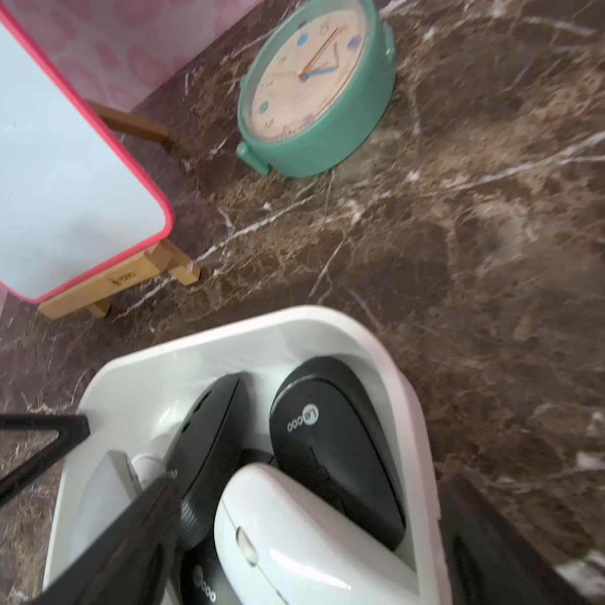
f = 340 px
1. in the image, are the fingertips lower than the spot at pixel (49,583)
no
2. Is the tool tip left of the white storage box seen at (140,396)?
no
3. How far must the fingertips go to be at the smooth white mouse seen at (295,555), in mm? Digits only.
50
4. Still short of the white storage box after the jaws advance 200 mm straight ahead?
no
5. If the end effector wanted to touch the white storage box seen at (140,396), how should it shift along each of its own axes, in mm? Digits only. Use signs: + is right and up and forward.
-125, -86, 138
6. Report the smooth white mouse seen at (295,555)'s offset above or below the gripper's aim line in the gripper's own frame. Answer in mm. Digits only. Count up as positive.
-48
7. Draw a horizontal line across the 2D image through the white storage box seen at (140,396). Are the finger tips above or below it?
below
